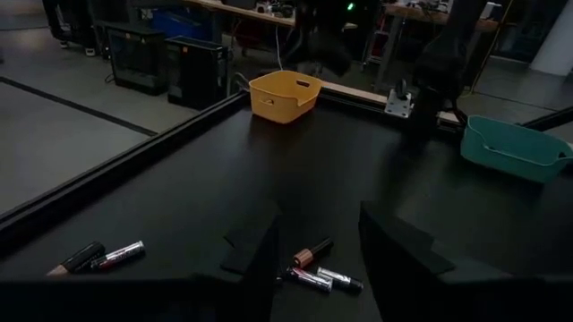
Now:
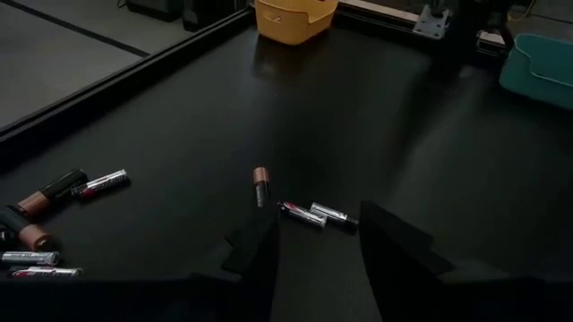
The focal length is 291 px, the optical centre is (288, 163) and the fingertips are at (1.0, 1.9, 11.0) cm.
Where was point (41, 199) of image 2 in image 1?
[63, 271]
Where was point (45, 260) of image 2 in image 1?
out of view
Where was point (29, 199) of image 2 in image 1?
[52, 273]
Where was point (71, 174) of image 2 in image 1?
[91, 247]
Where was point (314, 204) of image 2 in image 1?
[320, 269]
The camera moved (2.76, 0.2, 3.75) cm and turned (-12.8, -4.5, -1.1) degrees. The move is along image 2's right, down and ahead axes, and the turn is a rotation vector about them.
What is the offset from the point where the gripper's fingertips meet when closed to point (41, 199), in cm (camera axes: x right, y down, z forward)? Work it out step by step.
Same point in image 1: (63, 271)
Lens distortion: small
Corrected for the turn = (63, 271) rotated by (12.8, 4.5, 1.1) degrees = (106, 194)
Parallax in x = 106 − 41 = 65 px
Pixels from centre = 106 − 288 = -182 px
Depth = (focal length × move right − pixels from centre × move ahead) / parallax = (291 × 2.76 − (-182) × 3.75) / 65 = (803.16 − (-682.5)) / 65 = 1485.66 / 65 = 22.9 cm
Right of the camera ≈ -19.7 cm
Down from the camera ≈ 2.8 cm
Offset = (right, down, depth) − fingertips = (-19.7, 2.8, 22.9) − (1.0, 1.9, 11.0) = (-20.7, 0.9, 11.9) cm
If I closed now, would that point be between the fingertips? no
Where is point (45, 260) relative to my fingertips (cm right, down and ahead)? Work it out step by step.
Same point in image 1: out of view, so can't triangulate
Estimated depth ≈ 20.1 cm
Right of the camera ≈ -17.0 cm
Down from the camera ≈ 6.8 cm
Offset = (right, down, depth) − fingertips = (-17.0, 6.8, 20.1) − (1.0, 1.9, 11.0) = (-18.0, 4.9, 9.1) cm
If I closed now, would that point be between the fingertips? no
